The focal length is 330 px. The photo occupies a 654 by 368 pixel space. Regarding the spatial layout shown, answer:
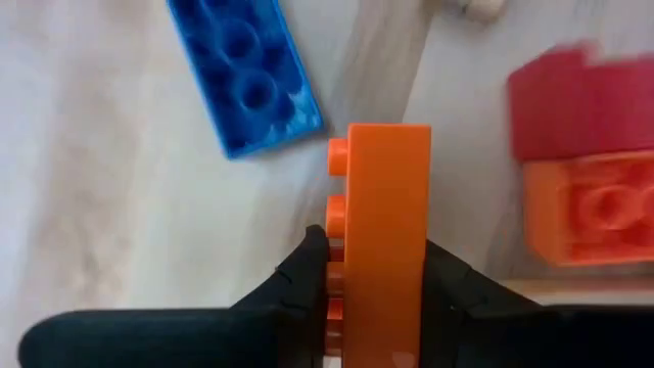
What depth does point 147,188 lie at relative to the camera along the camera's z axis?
0.411 ft

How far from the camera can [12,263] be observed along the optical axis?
0.429 ft

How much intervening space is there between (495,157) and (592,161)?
0.03 m

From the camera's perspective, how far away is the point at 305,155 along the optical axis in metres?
0.12

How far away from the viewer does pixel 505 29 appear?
0.372 feet

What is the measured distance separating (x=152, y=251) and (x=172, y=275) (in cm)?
1.2

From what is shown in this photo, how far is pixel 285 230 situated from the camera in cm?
12.2

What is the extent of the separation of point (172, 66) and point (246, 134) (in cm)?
4.8

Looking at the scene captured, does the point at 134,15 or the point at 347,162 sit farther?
the point at 134,15

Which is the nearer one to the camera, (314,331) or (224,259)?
(314,331)

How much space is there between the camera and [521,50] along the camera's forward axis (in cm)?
11.3

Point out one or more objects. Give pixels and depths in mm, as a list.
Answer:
- orange block (387, 225): 78 mm
- blue block (246, 72): 101 mm

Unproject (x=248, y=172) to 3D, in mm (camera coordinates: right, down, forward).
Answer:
(-30, -6, 122)

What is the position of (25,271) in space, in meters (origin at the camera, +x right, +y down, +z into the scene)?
(-0.122, 0.034, 0.131)

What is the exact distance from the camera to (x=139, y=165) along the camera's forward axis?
0.12m

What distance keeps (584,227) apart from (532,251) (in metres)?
0.02

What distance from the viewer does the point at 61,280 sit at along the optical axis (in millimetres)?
130

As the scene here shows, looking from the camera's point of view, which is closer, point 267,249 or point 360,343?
point 360,343
